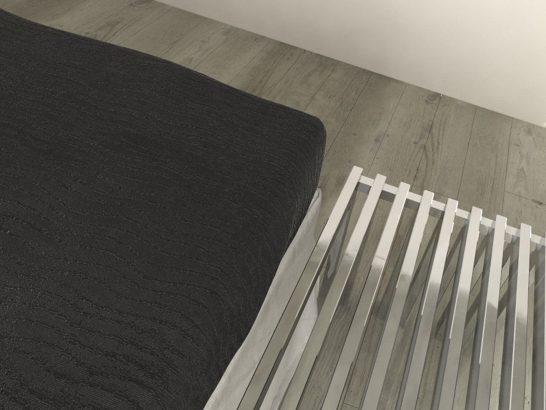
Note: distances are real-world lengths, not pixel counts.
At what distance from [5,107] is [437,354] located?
1375mm

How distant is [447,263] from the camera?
4.81ft

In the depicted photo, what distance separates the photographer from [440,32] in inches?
102

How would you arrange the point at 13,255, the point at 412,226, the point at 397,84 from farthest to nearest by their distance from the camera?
the point at 397,84, the point at 412,226, the point at 13,255

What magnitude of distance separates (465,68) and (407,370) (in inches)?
82.6

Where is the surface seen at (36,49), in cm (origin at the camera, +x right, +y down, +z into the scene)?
(-53, -35, 126)

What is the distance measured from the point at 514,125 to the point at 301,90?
118 cm

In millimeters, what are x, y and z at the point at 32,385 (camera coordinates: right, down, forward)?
(-301, 229, 719)

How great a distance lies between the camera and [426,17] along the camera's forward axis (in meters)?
2.57

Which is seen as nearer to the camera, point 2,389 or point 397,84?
point 2,389

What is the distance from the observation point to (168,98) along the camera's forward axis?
1165 mm

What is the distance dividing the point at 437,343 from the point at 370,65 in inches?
68.4

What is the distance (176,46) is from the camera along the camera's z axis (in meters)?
2.85

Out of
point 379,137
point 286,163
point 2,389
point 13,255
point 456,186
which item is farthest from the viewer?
point 379,137

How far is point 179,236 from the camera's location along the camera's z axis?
0.91m

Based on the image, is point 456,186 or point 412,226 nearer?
point 412,226

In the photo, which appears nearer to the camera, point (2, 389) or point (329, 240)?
point (2, 389)

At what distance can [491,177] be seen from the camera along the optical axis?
2.32 metres

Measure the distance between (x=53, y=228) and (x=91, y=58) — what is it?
1.71 feet

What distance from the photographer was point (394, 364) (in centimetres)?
162

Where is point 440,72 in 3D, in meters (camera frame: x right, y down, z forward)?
(0.92, -0.73, 2.72)

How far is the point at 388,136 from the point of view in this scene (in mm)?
2469

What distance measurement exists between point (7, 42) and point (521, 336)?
1.32 metres
